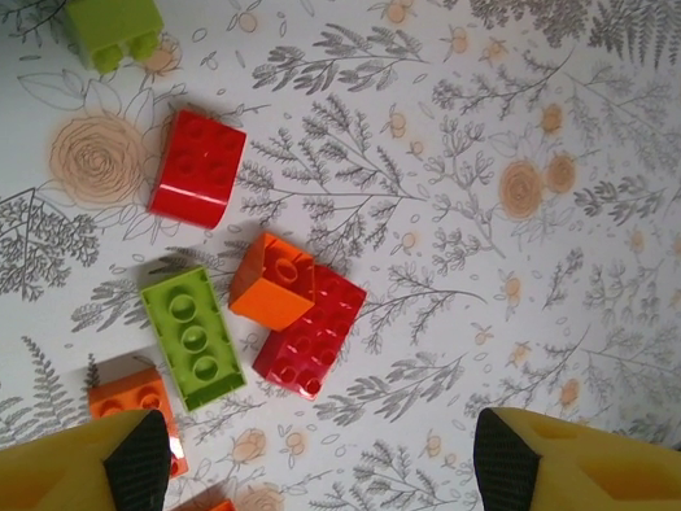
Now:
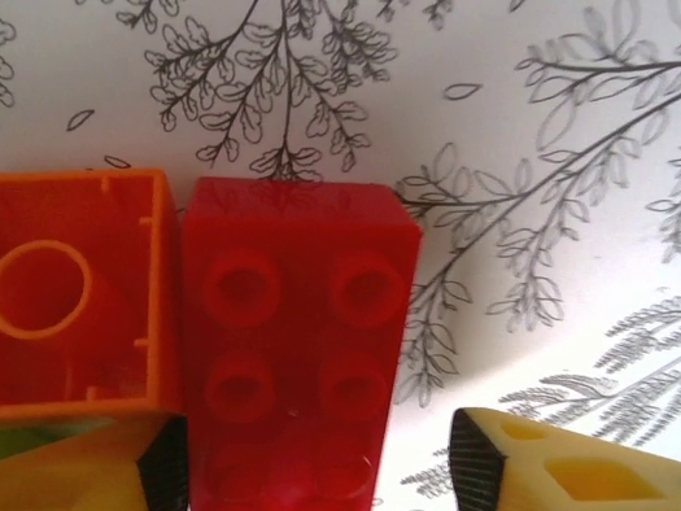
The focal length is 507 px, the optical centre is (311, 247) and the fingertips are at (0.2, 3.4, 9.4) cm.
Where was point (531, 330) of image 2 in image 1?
[371, 354]
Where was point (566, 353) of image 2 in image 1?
[378, 368]
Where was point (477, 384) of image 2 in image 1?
[350, 369]
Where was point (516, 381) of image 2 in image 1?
[361, 373]
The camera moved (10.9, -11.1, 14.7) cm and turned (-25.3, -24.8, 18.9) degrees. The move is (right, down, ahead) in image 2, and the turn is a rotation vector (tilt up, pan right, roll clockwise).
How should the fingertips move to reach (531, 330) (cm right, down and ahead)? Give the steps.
In image 1: (371, 354)
Lens distortion: small
With the camera's turn undone = (371, 354) rotated by (25.3, 24.8, -18.9) degrees = (624, 52)
Shift in y = 52 − 330 = -278 px
Pixels from centre = 52 − 247 = -195 px
Depth = (focal length × move down − pixels from centre × move ahead) ÷ shift = (507 × (-11.1) − (-195) × 14.7) ÷ (-278) = (-5627.7 − (-2866.5)) ÷ (-278) = -2761.2 ÷ (-278) = 9.9 cm
Right of the camera = (x − centre x) × depth ÷ focal length = (531 − 311) × 9.9 ÷ 507 = 4.3 cm
Down from the camera = (y − centre y) × depth ÷ focal length = (330 − 247) × 9.9 ÷ 507 = 1.6 cm
From the fingertips = (right, down, depth) − fingertips = (4.3, 1.6, 9.9) − (0.2, 3.4, 9.4) = (4.1, -1.8, 0.5) cm
If I closed now, would that point be between the fingertips? maybe
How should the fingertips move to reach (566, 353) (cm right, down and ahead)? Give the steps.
In image 1: (378, 368)
Lens distortion: small
With the camera's turn undone = (378, 368) rotated by (25.3, 24.8, -18.9) degrees = (636, 66)
Shift in y = 66 − 353 = -287 px
Pixels from centre = 66 − 247 = -181 px
Depth = (focal length × move down − pixels from centre × move ahead) ÷ shift = (507 × (-11.1) − (-181) × 14.7) ÷ (-287) = (-5627.7 − (-2660.7)) ÷ (-287) = -2967 ÷ (-287) = 10.3 cm
Right of the camera = (x − centre x) × depth ÷ focal length = (566 − 311) × 10.3 ÷ 507 = 5.2 cm
Down from the camera = (y − centre y) × depth ÷ focal length = (353 − 247) × 10.3 ÷ 507 = 2.2 cm
From the fingertips = (right, down, depth) − fingertips = (5.2, 2.2, 10.3) − (0.2, 3.4, 9.4) = (5.0, -1.2, 0.9) cm
If I closed now, would that point be between the fingertips? no
